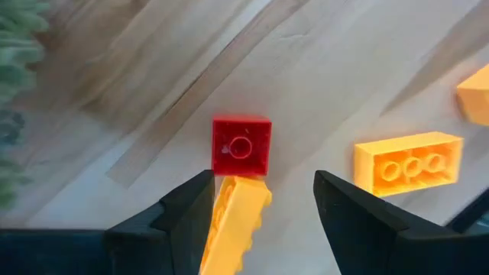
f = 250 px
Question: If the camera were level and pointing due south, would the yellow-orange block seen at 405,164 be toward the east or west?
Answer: West

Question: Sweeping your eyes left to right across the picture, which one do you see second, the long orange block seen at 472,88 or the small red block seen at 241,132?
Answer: The long orange block

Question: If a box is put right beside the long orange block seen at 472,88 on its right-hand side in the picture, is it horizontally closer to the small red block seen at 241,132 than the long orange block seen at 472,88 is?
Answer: No

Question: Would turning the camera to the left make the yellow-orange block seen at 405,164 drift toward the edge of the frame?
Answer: Yes

